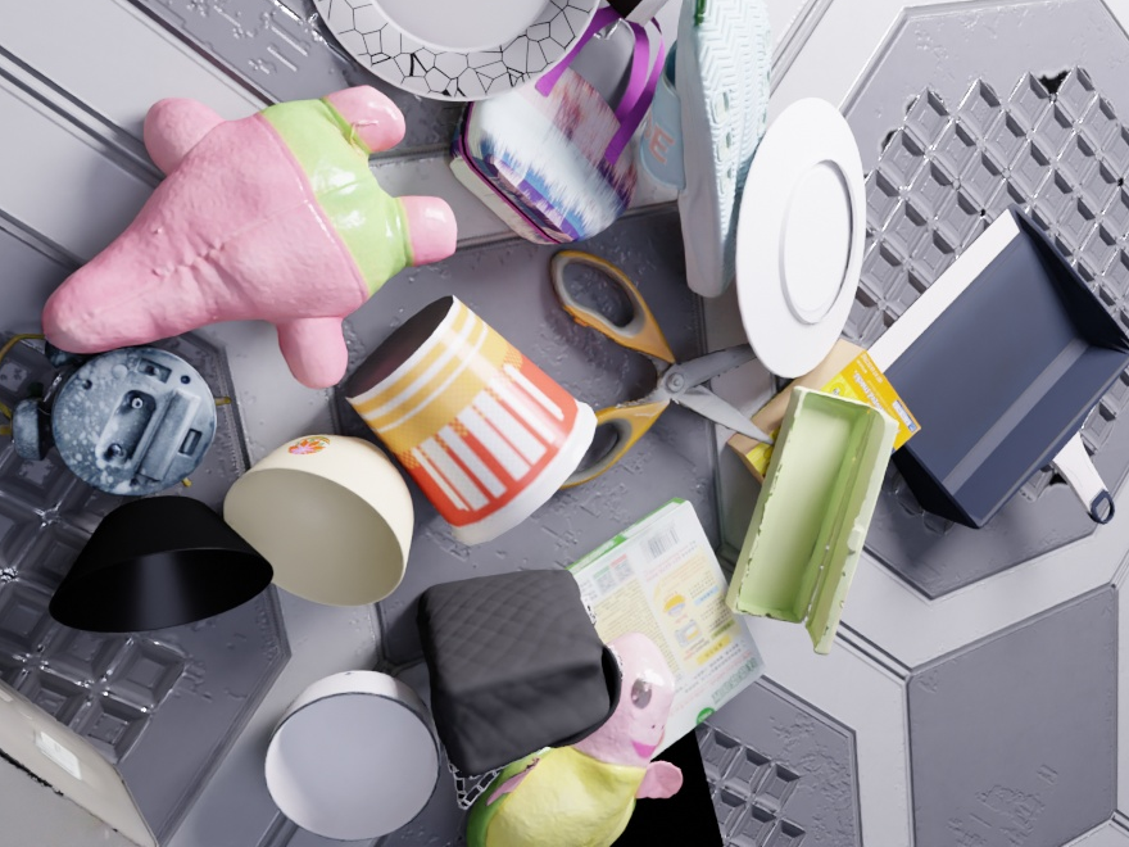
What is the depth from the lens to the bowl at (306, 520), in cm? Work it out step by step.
Opposite edges: (222, 518), (414, 518)
Actual size parallel to the image plane ≈ 12.2 cm
Size in the image = 414 - 222 = 192 px
Focal length ≈ 1180 px
Distance from the camera = focal length × actual size / size in the image = 1180 × 12.2 / 192 = 75.0 cm
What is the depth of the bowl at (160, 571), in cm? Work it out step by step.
Opposite edges: (48, 608), (270, 564)
Actual size parallel to the image plane ≈ 13.6 cm
Size in the image = √((270 - 48)² + (608 - 564)²) = 226 px
Distance from the camera = focal length × actual size / size in the image = 1180 × 13.6 / 226 = 71.0 cm
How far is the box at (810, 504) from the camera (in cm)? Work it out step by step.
Opposite edges: (849, 399), (778, 620)
Actual size parallel to the image plane ≈ 17.8 cm
Size in the image = √((849 - 778)² + (620 - 399)²) = 232 px
Distance from the camera = focal length × actual size / size in the image = 1180 × 17.8 / 232 = 90.5 cm
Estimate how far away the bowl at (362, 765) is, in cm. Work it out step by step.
Opposite edges: (265, 757), (439, 757)
Actual size parallel to the image plane ≈ 11.8 cm
Size in the image = 439 - 265 = 174 px
Distance from the camera = focal length × actual size / size in the image = 1180 × 11.8 / 174 = 80.0 cm
